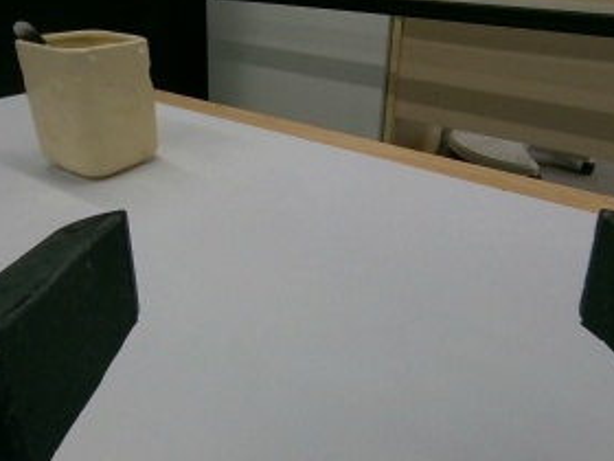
width of the cup at (86,71) more than 3 inches? Write 1 for yes and 0 for no.
1
which direction does the makeup brush at (25,31) have to move sideways to be centered in the pic?
Right.
